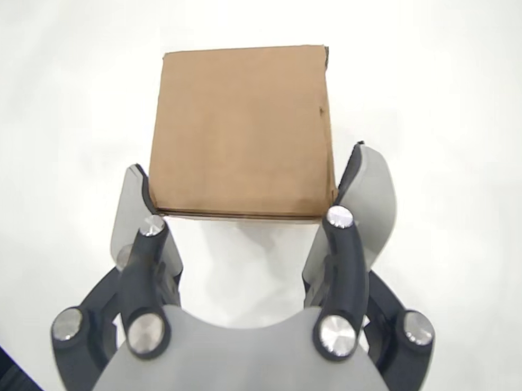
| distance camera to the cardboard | 11 cm |
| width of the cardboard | 8 cm |
